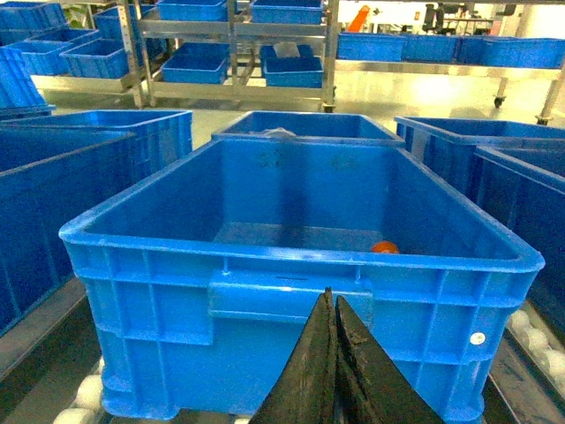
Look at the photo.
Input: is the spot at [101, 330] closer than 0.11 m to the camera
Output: Nope.
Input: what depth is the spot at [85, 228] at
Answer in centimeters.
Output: 24.6 cm from the camera.
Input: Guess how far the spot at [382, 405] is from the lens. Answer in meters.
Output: It's about 0.063 m away.
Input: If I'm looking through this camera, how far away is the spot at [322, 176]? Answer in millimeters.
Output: Depth: 619 mm.
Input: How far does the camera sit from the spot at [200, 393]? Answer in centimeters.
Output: Roughly 27.7 cm from the viewpoint.
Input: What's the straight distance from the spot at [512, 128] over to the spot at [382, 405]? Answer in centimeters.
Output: roughly 113.8 cm
